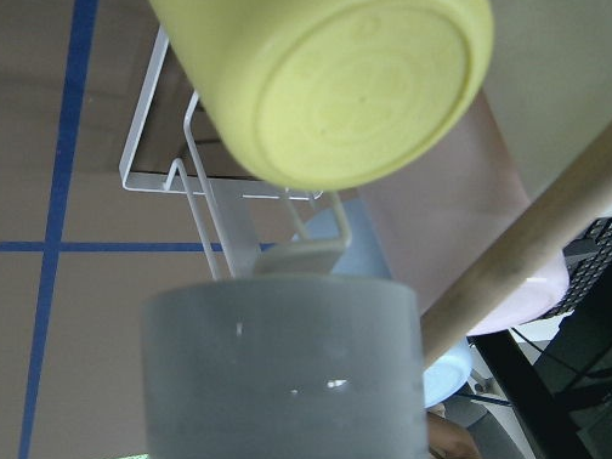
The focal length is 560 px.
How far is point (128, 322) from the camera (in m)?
0.45
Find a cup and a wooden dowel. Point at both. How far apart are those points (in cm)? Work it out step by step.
Cup: pixel (282, 379), depth ≈ 13.2 cm
Wooden dowel: pixel (584, 191), depth ≈ 13.4 cm
Gap in the image plane ≈ 8.5 cm
Depth gap = 13.4 - 13.2 = 0.2 cm
Total distance = sqrt(gap in the image plane^2 + depth gap^2) = sqrt(8.5^2 + 0.2^2) = 8.5 cm
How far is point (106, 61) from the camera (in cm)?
26.9
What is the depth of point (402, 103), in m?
0.11
